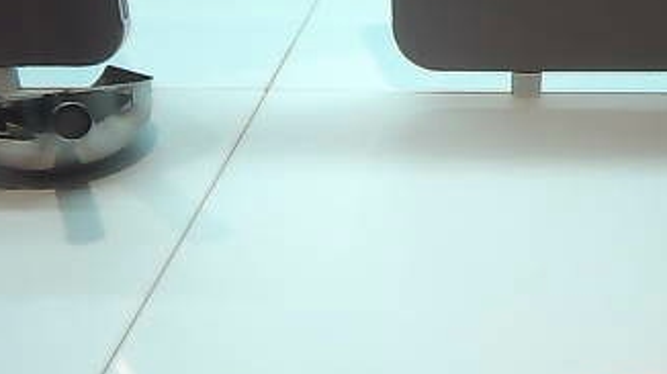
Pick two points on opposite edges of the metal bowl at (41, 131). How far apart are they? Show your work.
True size: about 4.8 cm
Opposite edges: (47, 91), (57, 170)
Size in the image = sqrt((57 - 47)^2 + (170 - 91)^2) = 80 px
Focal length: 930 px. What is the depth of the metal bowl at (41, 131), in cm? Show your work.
Depth = focal length * true size / size in the image = 930 * 4.8 / 80 = 55.8 cm
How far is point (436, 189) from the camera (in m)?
0.571
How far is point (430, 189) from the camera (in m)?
0.571
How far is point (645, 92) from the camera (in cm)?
72.6
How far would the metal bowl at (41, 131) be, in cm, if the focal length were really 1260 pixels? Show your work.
Depth = focal length * true size / size in the image = 1260 * 4.8 / 80 = 75.6 cm
